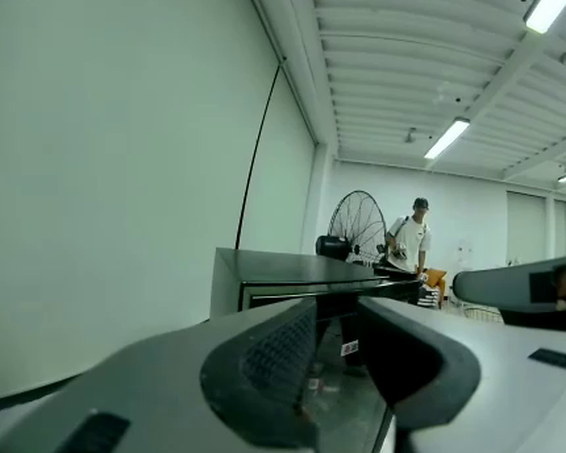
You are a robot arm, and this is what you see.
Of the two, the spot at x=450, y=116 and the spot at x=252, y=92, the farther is the spot at x=450, y=116.
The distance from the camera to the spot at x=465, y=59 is 95 centimetres.
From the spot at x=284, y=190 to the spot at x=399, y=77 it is 182 centimetres.
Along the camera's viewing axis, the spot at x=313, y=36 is 131 centimetres out.
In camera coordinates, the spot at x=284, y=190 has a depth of 218 centimetres.
